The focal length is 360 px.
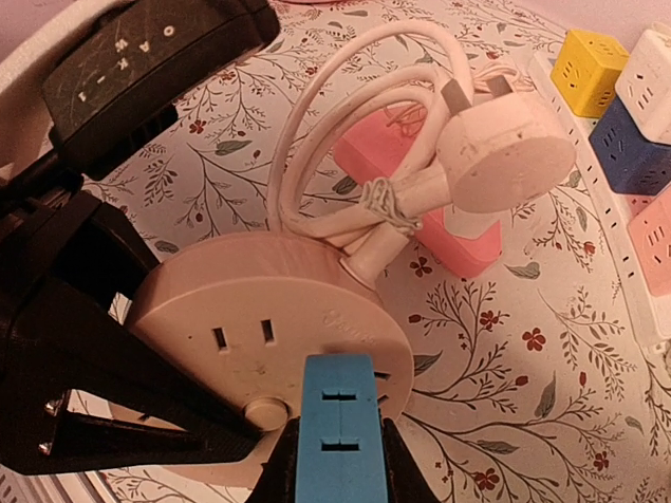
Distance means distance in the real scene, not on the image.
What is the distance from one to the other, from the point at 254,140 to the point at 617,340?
13.07 inches

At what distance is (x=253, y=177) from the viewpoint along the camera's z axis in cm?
27.7

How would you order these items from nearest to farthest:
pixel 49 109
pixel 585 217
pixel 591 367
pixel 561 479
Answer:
pixel 49 109, pixel 561 479, pixel 591 367, pixel 585 217

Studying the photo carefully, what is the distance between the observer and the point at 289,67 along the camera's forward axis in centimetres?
33.5

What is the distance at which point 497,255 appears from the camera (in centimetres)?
20.5

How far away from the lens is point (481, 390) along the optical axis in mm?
200

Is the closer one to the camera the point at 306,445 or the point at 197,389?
the point at 306,445

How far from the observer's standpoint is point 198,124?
0.309 metres

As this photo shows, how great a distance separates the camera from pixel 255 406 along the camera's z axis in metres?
0.098

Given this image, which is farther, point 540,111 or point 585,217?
point 585,217

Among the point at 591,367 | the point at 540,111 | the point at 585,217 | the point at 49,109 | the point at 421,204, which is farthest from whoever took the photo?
the point at 585,217

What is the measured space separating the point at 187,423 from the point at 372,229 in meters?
0.077

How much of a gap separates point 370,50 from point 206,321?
353 millimetres

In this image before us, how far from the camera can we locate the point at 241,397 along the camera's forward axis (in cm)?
9.7

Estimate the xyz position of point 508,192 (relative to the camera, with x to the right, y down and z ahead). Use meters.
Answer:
(0.047, -0.016, 0.089)

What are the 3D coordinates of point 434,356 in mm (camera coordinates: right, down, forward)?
(62, 65, 211)

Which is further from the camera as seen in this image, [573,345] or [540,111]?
[573,345]

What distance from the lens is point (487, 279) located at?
0.755 ft

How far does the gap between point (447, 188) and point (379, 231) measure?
0.95 inches

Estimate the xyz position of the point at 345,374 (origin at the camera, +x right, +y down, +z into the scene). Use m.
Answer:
(0.002, 0.029, 0.081)

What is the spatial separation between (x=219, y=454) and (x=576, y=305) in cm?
24.2

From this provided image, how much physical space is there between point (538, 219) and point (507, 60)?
0.681 ft

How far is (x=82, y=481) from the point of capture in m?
0.179
